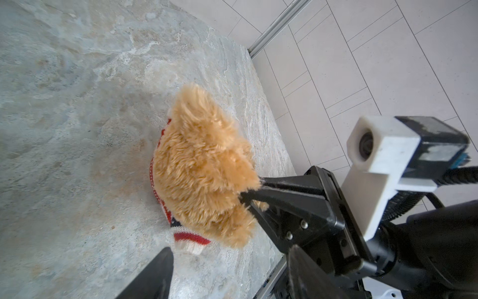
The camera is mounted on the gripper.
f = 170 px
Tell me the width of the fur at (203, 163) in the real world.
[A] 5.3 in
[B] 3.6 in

[B]

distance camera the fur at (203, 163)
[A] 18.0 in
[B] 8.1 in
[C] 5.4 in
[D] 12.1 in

[C]

